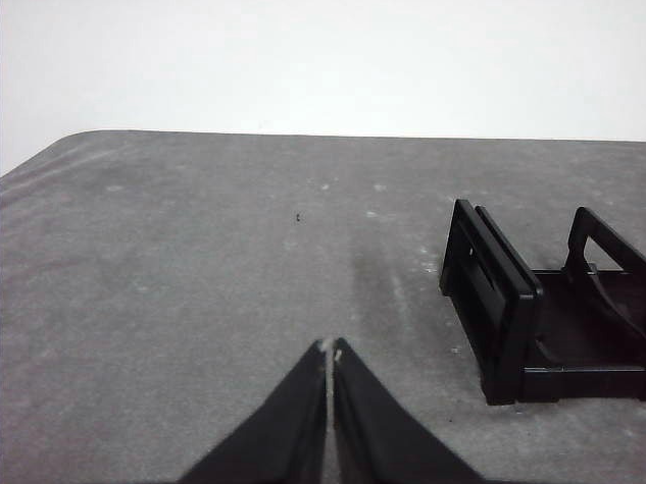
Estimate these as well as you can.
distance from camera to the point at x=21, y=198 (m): 0.507
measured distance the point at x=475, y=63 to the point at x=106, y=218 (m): 0.534
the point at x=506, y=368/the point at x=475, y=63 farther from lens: point at x=475, y=63
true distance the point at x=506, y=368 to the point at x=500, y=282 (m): 0.049
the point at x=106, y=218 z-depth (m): 0.469
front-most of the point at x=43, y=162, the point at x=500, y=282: point at x=500, y=282
